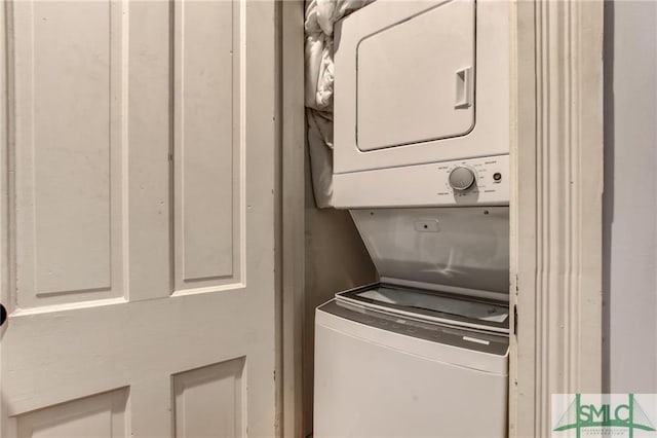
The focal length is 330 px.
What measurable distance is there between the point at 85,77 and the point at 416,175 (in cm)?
91

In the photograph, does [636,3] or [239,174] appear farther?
[239,174]

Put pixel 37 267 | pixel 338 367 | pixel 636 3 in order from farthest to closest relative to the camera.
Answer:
pixel 338 367, pixel 37 267, pixel 636 3

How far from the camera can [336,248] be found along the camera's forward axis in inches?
58.4

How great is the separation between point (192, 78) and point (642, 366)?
45.7 inches

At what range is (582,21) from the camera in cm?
42

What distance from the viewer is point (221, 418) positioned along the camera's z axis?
1064mm

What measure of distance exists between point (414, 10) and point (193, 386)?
1.31 m

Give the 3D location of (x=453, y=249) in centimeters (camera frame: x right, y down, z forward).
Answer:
(40, 10, 106)

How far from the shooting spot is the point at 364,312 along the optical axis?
107 centimetres

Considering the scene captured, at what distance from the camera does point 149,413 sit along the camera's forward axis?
92 centimetres

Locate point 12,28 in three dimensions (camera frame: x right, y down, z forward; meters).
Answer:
(-0.71, -0.43, 0.75)

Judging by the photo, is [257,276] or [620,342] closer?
[620,342]

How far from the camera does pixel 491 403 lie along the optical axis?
2.42 feet

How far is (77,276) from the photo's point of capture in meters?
0.82

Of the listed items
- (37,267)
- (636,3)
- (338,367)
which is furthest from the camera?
(338,367)

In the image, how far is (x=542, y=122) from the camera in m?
0.45

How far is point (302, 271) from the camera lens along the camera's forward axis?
1.29 m

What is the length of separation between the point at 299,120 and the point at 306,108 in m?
0.10

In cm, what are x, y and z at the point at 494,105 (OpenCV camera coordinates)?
(42, -28, 83)

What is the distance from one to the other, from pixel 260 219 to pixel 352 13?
2.55ft

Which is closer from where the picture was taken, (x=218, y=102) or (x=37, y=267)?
(x=37, y=267)

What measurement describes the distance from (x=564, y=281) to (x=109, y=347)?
3.30 feet
